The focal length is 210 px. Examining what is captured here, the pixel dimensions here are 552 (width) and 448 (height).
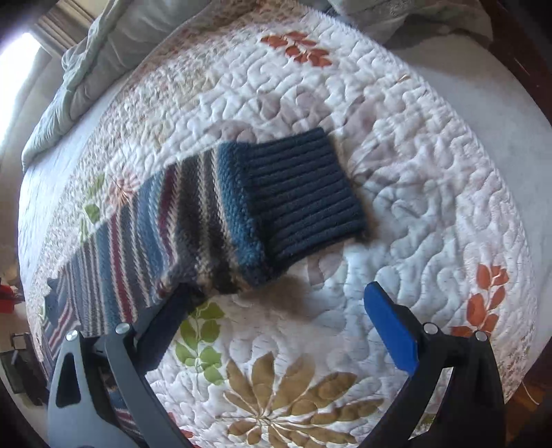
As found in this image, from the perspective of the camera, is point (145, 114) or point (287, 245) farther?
point (145, 114)

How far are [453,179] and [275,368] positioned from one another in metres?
0.210

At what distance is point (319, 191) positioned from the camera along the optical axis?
0.145 metres

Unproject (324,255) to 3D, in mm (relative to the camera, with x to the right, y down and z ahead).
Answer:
(32, 19, 144)

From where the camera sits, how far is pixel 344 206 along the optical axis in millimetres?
139

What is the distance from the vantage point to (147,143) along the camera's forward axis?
21.2cm

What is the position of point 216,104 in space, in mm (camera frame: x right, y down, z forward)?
(-66, -132, 191)

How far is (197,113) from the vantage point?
0.645ft

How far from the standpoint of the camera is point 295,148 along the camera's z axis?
154 millimetres

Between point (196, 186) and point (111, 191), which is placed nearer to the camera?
point (196, 186)

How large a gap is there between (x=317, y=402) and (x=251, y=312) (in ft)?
0.322

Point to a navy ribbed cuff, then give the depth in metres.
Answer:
(303, 193), 0.146 metres

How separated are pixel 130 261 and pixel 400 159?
26.0cm

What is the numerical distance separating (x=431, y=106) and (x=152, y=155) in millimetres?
301

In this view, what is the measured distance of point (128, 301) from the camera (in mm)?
170

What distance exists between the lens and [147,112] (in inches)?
8.85

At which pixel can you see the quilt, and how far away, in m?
[431,172], 0.132 m

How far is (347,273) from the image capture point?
5.47 inches

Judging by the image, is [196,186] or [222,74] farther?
[222,74]
